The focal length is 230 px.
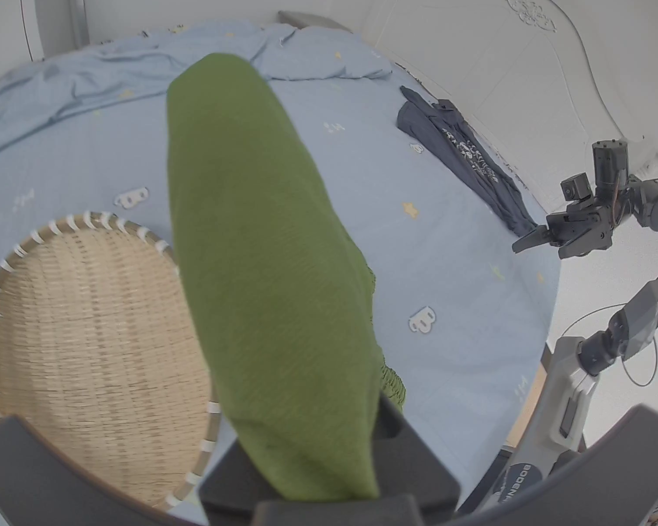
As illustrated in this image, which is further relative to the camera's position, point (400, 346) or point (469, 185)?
point (469, 185)

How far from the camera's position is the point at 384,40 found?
0.838m

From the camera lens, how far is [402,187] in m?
0.420

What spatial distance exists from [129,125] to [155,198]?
0.201 meters

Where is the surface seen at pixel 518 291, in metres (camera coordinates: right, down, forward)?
(0.419, 0.074, 0.417)

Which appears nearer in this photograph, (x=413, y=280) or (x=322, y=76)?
(x=413, y=280)

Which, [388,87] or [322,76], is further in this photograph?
[388,87]

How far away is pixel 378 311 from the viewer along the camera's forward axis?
0.296 metres

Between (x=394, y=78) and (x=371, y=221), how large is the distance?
79.4 centimetres

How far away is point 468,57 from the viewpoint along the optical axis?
0.618 metres

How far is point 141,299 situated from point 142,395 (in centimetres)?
9.9

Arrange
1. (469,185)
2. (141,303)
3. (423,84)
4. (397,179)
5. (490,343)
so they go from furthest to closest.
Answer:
(423,84) → (469,185) → (397,179) → (490,343) → (141,303)

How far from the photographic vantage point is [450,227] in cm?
41.9

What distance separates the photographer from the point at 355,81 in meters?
0.592

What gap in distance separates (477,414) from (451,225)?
0.342 meters

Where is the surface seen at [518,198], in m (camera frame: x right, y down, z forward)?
(0.632, -0.196, 0.598)

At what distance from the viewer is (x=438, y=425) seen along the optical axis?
0.254 metres

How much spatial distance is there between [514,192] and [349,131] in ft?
1.992

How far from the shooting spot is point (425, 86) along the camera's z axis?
2.762 feet

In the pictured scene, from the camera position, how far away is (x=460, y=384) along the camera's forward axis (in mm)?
287

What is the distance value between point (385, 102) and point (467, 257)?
0.526 meters

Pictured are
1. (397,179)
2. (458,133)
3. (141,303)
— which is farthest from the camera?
(458,133)

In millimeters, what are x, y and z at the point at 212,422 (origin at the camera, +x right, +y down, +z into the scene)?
(-80, 115, 133)
